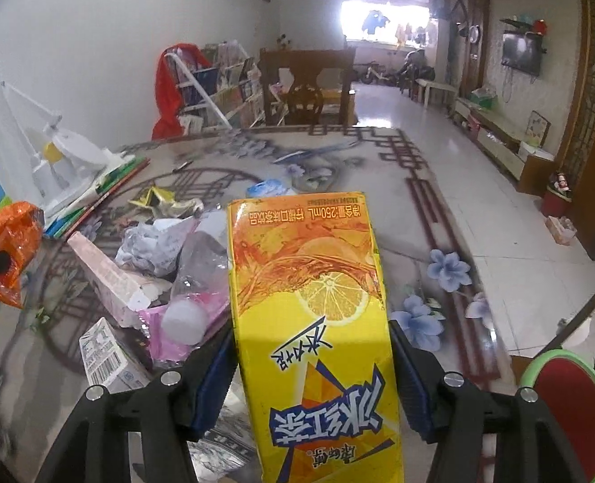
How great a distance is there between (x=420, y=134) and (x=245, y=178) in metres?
2.868

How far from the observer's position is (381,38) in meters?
4.087

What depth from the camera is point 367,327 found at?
0.094m

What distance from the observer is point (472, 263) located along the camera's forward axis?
11.46 inches

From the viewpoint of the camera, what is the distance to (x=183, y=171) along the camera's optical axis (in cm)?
52.7

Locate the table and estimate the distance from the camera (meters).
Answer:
(442,206), 0.383 meters

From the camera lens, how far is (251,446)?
14.7cm

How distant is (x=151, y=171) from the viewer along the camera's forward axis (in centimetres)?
55.6

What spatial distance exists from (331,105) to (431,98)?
3.033 metres

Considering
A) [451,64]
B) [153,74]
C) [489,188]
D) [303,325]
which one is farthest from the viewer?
[451,64]

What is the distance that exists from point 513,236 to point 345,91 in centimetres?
140.2

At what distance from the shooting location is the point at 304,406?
0.270 feet

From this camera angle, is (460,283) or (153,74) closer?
(460,283)

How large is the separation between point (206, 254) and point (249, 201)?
0.141 metres

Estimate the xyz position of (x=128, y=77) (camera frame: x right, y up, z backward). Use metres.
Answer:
(-0.632, 0.613, -0.746)

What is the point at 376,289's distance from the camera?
0.324 ft

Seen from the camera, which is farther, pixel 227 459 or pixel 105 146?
pixel 105 146

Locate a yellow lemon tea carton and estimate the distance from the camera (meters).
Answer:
(312, 314), 0.094 meters

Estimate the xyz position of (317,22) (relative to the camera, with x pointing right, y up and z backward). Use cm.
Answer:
(20.3, 281.0, -269.5)
